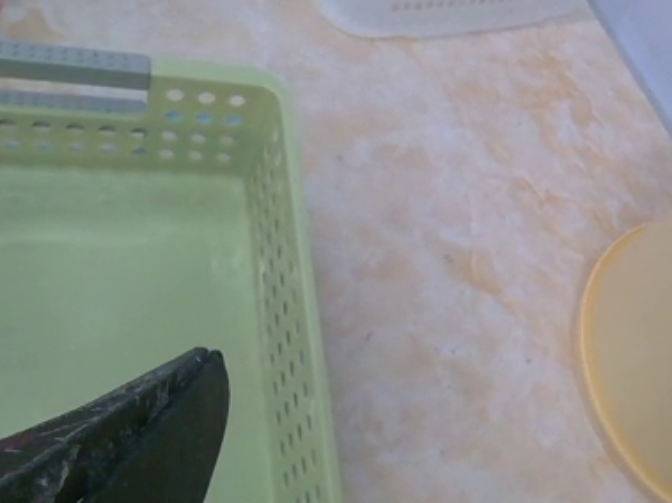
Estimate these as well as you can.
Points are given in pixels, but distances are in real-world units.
distance from the spot at (497, 119) to the spot at (642, 362)	0.23 m
camera depth of the spot at (492, 390)	0.48 m
the spot at (497, 119) range from camera	0.59 m
camera range to the spot at (50, 163)	0.44 m
the spot at (642, 362) camera distance	0.44 m
